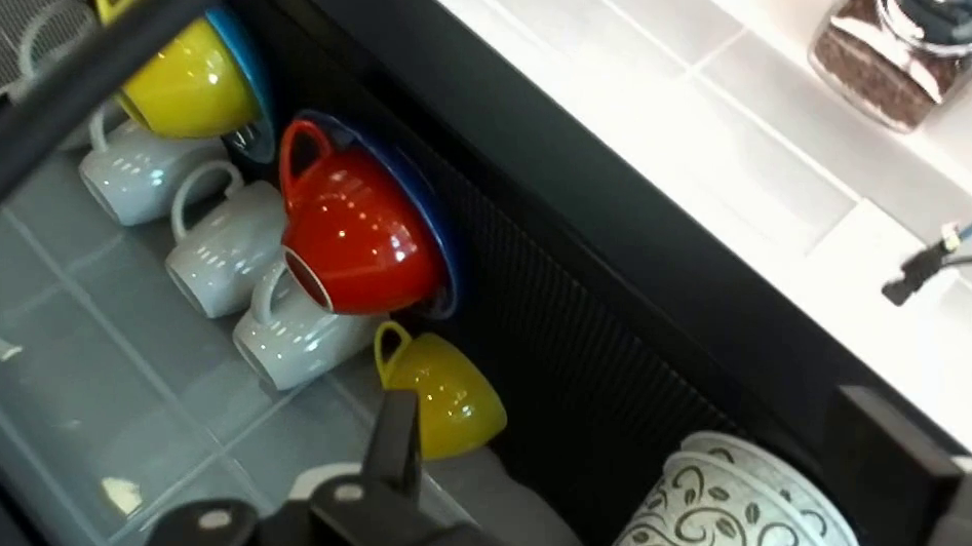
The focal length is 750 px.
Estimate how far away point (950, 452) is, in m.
0.291
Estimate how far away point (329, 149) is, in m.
0.393
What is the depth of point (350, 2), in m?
0.356
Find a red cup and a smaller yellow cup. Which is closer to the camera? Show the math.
Red cup: at (365, 232), depth ≈ 37.5 cm
Smaller yellow cup: at (448, 401), depth ≈ 51.4 cm
Comparison: 37.5 < 51.4
Closer to the camera: red cup
